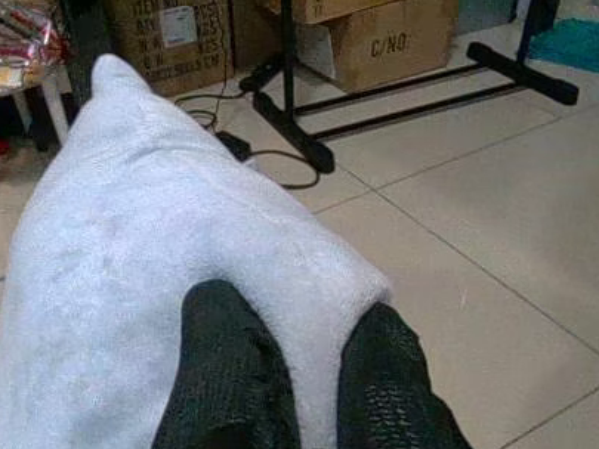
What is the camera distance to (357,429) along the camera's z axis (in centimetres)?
6.4

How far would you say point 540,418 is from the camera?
798mm

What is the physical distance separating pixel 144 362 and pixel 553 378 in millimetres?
859

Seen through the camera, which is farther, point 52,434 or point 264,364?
point 52,434

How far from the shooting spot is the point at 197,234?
10.8 centimetres

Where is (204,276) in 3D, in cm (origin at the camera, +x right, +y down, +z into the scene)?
(-1.6, 0.9, 9.9)

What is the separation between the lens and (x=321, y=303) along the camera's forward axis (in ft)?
0.266

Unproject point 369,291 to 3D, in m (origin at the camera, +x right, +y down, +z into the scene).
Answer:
(0.010, 0.010, 0.091)

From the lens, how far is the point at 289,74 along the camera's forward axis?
50.20 inches

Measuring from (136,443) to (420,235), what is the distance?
0.997m

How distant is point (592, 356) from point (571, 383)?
0.061 metres

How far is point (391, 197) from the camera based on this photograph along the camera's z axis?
1.153m

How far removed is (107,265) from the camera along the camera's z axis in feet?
0.358

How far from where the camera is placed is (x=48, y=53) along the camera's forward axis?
3.574 feet

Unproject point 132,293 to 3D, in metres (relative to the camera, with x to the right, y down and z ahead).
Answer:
(-0.029, 0.012, 0.103)

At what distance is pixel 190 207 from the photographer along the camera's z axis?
124mm

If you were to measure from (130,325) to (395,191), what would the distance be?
3.590ft

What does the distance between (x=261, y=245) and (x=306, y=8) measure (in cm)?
131.4

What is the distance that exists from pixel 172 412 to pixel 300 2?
4.475 feet
